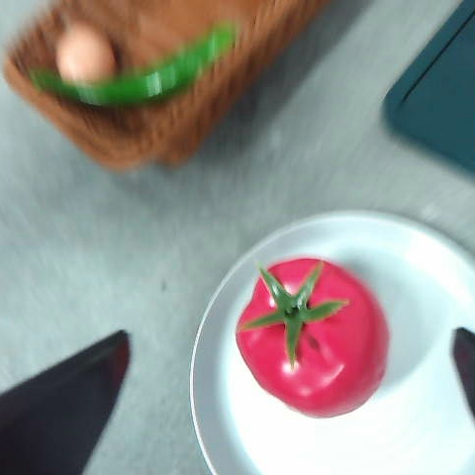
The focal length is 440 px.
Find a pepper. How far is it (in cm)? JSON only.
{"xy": [178, 71], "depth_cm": 33.2}
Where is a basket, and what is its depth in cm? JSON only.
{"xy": [126, 136], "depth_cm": 34.5}
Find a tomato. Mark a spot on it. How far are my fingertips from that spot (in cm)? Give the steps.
Where the fingertips would meet: at (294, 343), depth ≈ 12.3 cm
Tomato: at (313, 329), depth ≈ 21.3 cm
Forward = object depth − fingertip depth = 21.3 − 12.3 = 9.0 cm
Right of the fingertips ≈ 1.0 cm
Down from the fingertips ≈ 1.5 cm
Total distance = √(forward² + right² + down²) = √(9.0² + 1.0² + 1.5²) = 9.2 cm
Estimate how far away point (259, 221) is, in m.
0.312
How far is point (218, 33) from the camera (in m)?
0.330
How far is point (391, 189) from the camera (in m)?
0.293
